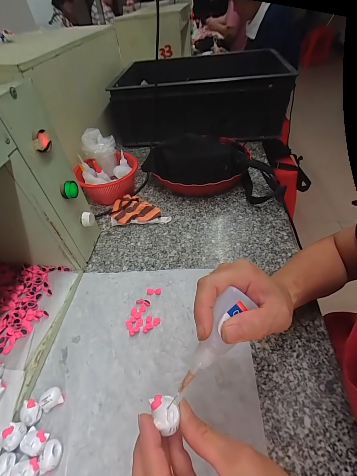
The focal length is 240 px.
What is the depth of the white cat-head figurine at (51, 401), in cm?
29.8
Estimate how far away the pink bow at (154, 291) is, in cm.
40.1
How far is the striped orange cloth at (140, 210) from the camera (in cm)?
53.6
